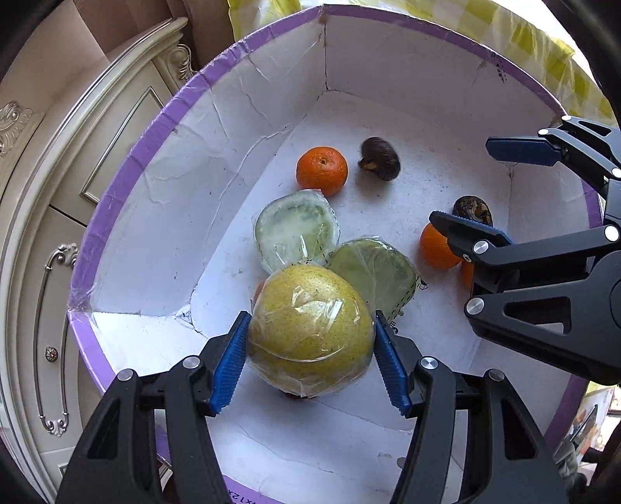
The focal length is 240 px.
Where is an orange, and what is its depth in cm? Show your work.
Location: (322, 168)
Endpoints: (297, 161), (346, 178)
Size in pixels = sqrt((346 - 297)**2 + (178 - 161)**2) = 52 px
Physical size ~ 4.0 cm
Distance = focal length * physical size / size in pixels = 240 * 4.0 / 52 = 18.5 cm
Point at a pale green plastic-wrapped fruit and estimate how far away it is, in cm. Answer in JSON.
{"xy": [311, 335], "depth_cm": 8.6}
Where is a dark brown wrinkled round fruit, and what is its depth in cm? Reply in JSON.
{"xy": [380, 160], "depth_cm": 17.1}
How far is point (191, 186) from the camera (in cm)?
14.0
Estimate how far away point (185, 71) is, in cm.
29.7
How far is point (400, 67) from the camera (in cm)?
17.0
